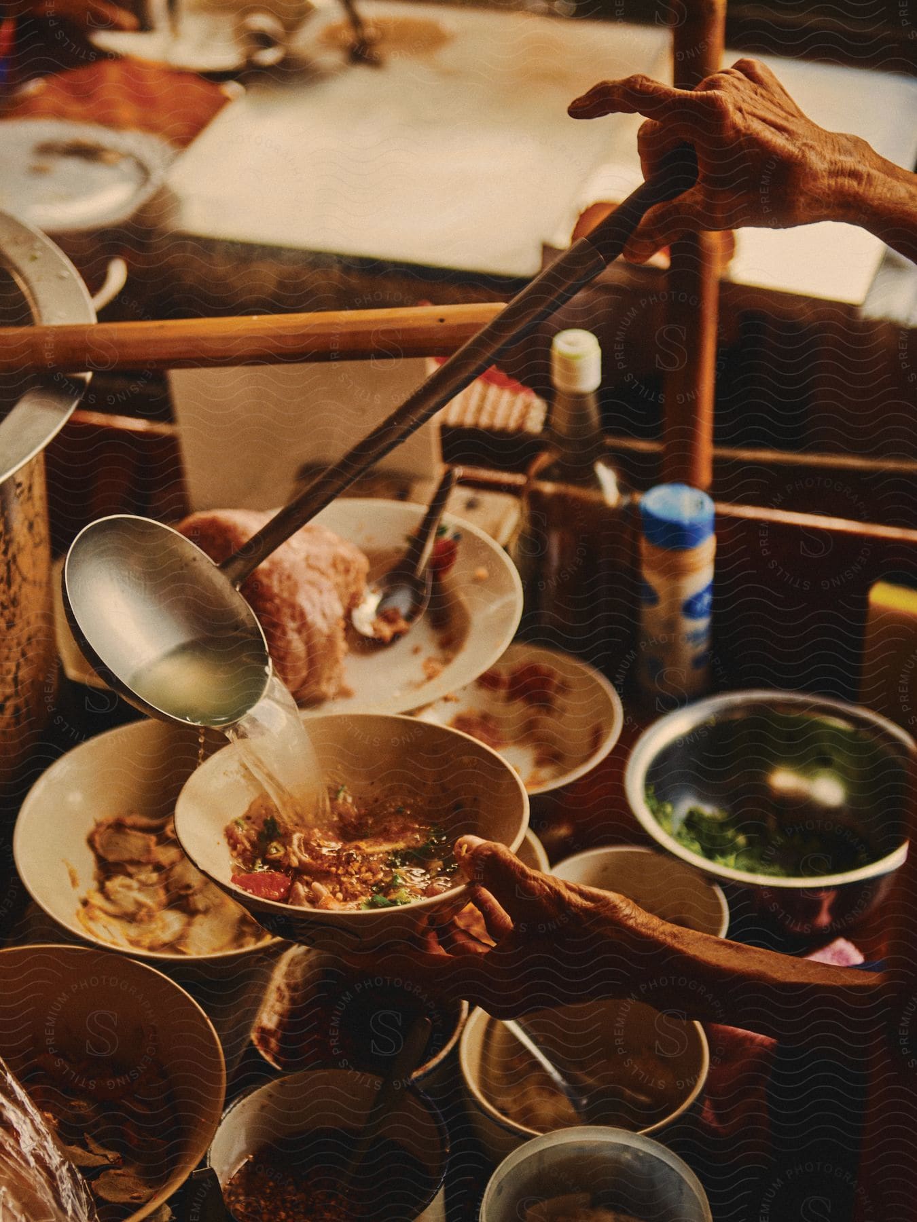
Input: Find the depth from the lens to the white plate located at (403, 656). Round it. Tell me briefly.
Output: Around 1.09 m.
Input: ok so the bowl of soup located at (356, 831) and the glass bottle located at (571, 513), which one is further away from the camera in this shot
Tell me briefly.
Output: The glass bottle is further.
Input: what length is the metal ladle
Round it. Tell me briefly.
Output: It's about 0.38 m long.
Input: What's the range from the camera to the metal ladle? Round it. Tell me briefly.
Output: 0.94 m or so.
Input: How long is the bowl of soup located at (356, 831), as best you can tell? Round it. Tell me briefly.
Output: Somewhere around 0.17 m.
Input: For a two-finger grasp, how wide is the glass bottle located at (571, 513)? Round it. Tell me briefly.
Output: 0.06 m
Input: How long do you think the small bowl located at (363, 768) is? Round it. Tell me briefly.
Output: My estimate is 0.17 m.
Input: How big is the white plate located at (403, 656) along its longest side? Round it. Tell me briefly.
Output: I make the white plate located at (403, 656) about 0.27 m.
